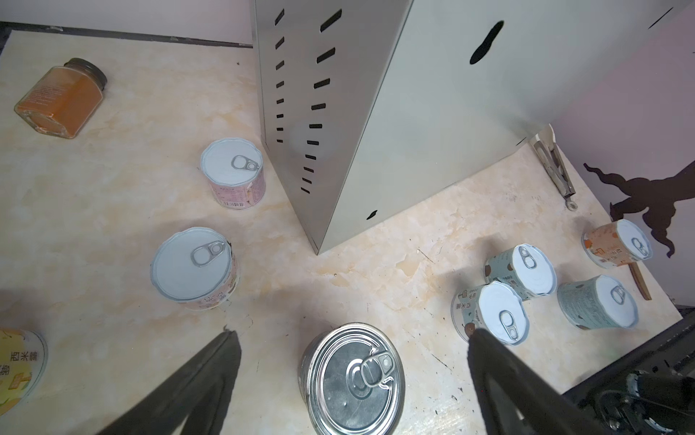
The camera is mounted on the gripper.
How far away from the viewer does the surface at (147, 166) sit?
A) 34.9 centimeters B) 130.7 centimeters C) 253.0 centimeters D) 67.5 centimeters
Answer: A
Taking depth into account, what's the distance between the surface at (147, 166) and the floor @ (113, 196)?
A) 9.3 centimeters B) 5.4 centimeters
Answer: B
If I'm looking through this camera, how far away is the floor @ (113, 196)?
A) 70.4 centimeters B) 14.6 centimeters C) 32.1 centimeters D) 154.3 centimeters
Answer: C
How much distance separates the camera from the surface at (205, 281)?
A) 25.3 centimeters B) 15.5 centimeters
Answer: A
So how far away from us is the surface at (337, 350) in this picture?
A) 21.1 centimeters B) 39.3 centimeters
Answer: A
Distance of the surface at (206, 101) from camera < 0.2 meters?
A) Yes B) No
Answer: B
